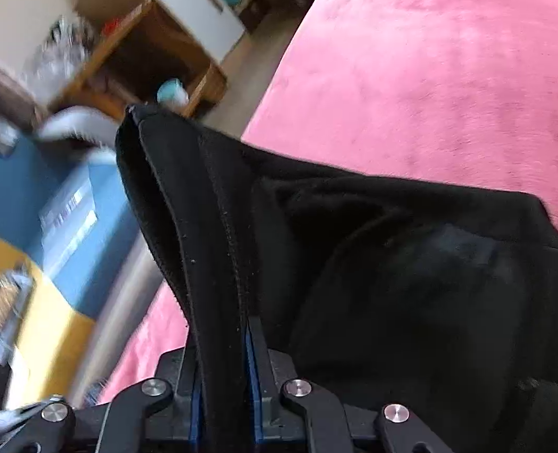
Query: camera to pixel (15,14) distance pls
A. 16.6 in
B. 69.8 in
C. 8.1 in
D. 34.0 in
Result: D. 34.0 in
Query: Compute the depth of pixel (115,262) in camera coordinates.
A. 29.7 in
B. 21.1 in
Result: A. 29.7 in
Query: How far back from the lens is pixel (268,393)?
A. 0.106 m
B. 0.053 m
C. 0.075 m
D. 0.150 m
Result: C. 0.075 m
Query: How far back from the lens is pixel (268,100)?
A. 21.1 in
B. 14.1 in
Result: B. 14.1 in
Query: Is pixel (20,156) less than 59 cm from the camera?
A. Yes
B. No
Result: B. No
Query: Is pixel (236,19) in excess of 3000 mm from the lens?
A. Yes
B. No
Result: B. No
